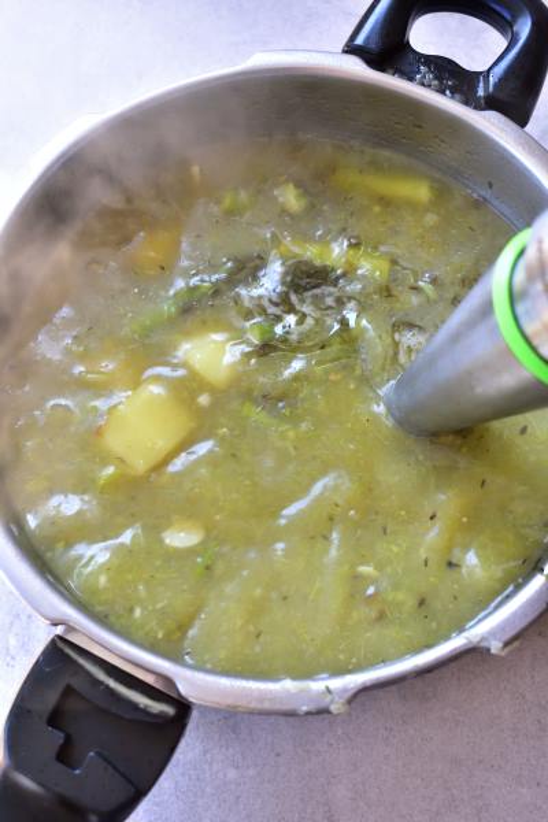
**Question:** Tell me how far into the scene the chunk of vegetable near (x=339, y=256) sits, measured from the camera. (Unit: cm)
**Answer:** 51.9

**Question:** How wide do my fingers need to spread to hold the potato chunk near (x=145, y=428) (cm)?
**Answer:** 3.3

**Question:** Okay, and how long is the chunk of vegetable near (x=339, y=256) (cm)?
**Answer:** 4.5

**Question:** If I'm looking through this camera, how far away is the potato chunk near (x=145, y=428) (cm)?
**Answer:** 49.2

